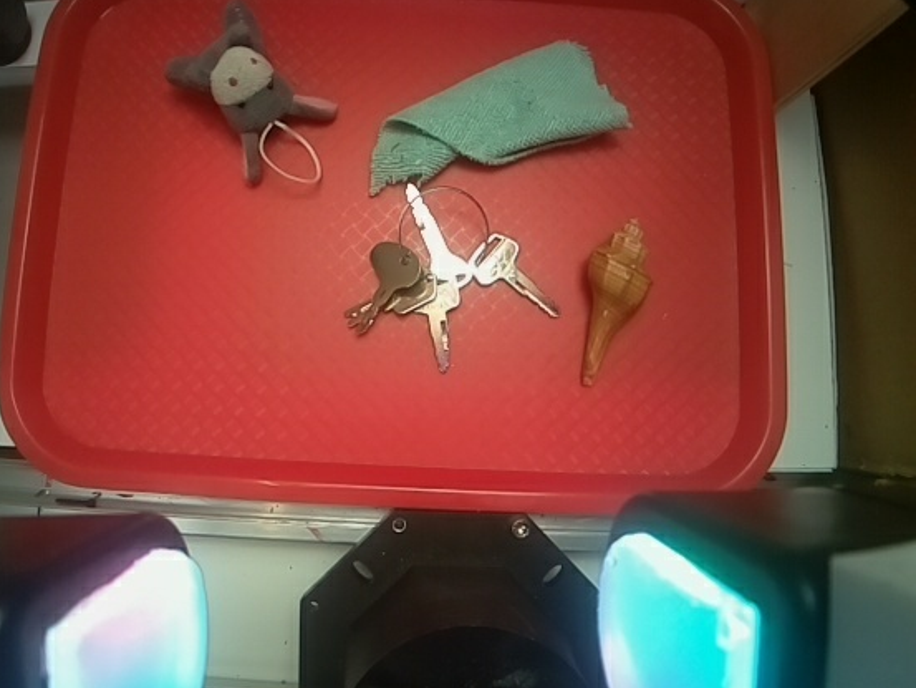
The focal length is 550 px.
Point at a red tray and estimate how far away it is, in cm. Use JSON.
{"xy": [183, 387], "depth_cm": 29.9}
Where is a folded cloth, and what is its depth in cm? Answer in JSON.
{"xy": [504, 113], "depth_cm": 30.1}
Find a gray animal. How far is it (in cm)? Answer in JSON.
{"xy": [249, 87], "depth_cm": 26.9}
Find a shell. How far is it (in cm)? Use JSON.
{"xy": [612, 300], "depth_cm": 28.7}
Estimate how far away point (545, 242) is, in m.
0.302
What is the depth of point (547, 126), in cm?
29.8
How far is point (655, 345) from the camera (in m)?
0.297
